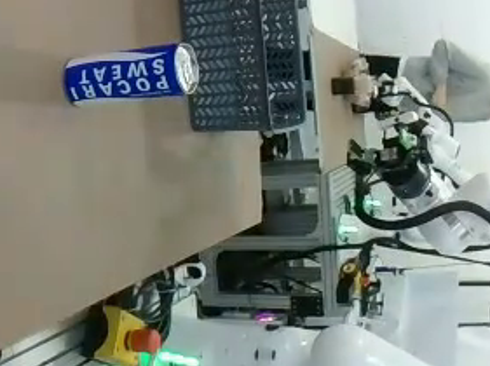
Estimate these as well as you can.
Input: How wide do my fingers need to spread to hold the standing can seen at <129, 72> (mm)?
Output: roughly 49 millimeters
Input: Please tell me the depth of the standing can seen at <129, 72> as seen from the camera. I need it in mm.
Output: roughly 607 millimeters
